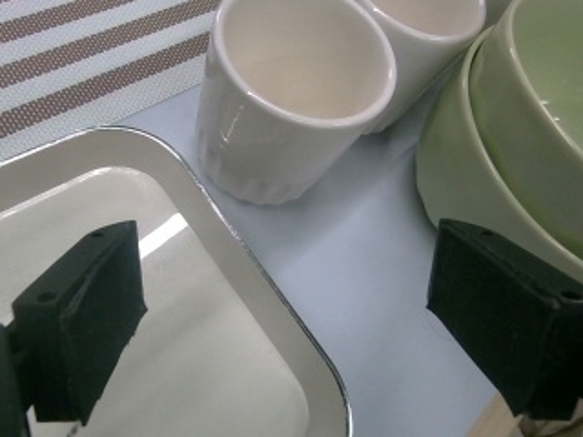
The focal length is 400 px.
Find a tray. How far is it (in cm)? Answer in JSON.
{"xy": [225, 372], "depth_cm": 14.6}
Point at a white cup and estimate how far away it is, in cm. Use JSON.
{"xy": [299, 81], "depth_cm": 17.4}
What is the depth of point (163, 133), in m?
0.182
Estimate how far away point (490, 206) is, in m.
0.140
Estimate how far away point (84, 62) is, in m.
0.186
